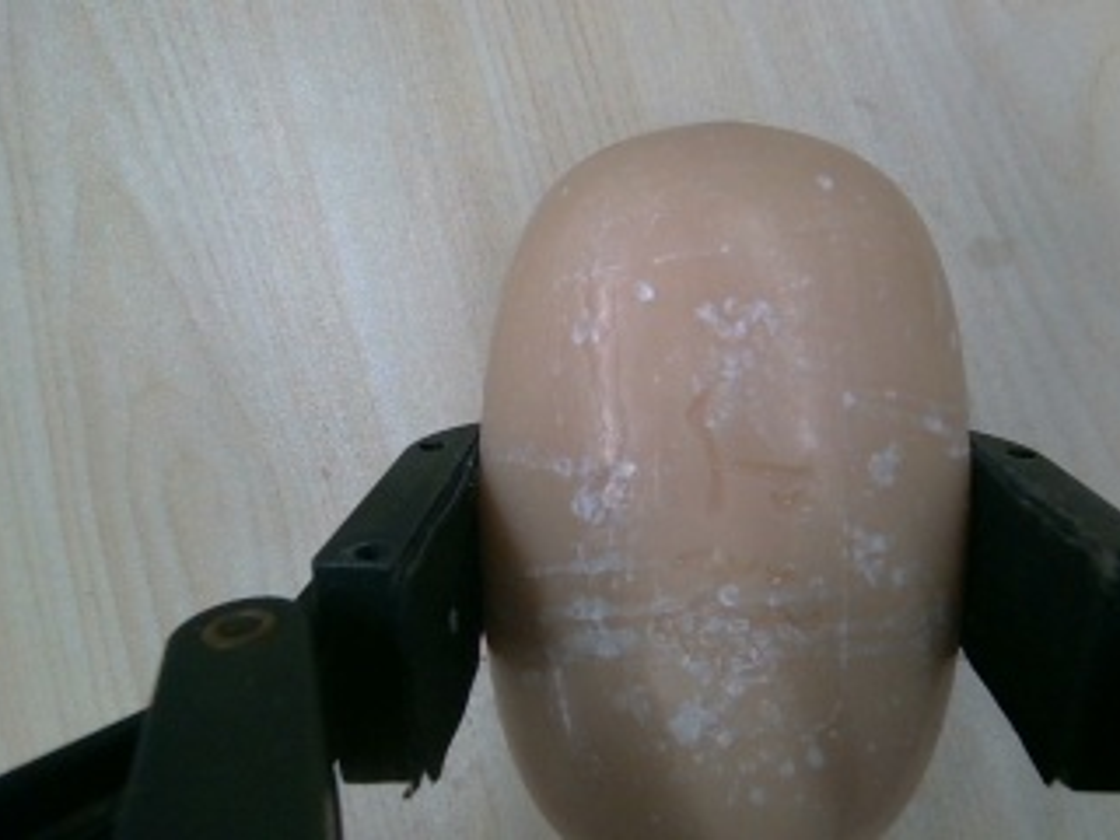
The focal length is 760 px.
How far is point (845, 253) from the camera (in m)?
0.074
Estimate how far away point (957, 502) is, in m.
0.080
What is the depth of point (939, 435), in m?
0.077
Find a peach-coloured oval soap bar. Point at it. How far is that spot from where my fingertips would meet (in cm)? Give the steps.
Where the fingertips would meet: at (699, 463), depth ≈ 11.2 cm
Peach-coloured oval soap bar: at (726, 467), depth ≈ 6.9 cm
Ahead = object depth - fingertip depth = 6.9 - 11.2 = -4.3 cm
Right of the fingertips ≈ -0.1 cm
Down from the fingertips ≈ -0.2 cm
Total distance = √(ahead² + right² + down²) = √((-4.3)² + (-0.1)² + (-0.2)²) = 4.3 cm
